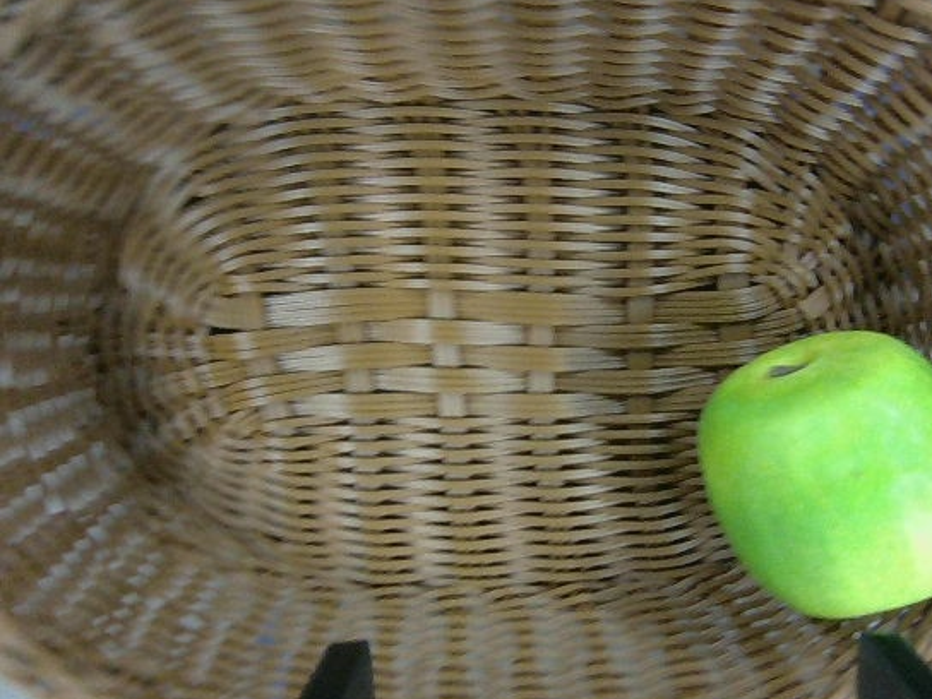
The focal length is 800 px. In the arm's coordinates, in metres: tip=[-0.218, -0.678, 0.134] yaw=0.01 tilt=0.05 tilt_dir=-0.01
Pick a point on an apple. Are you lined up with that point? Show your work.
Apple: pixel (848, 470)
Spot straight below the gripper: (570, 494)
Gap right in the picture ≈ 0.070 m
Gap up in the picture ≈ 0.022 m
Picture right, in the arm's axes = (cos(yaw), sin(yaw)) = (cos(0.01), sin(0.01)) = (1.000, 0.010)
Picture up, in the arm's axes = (-sin(yaw), cos(yaw)) = (-0.010, 1.000)
Move = gap right × picture right + gap up × picture up = 0.070 × (1.000, 0.010) + 0.022 × (-0.010, 1.000) = (0.070, 0.023) m
Goal = tip + move = (-0.218, -0.678) + (0.070, 0.023) = (-0.148, -0.655) m
Distance to move = √(0.070² + 0.023²) = 0.074 m
Lined up (within 0.02 m)? 0.074 ≥ 0.02, so no
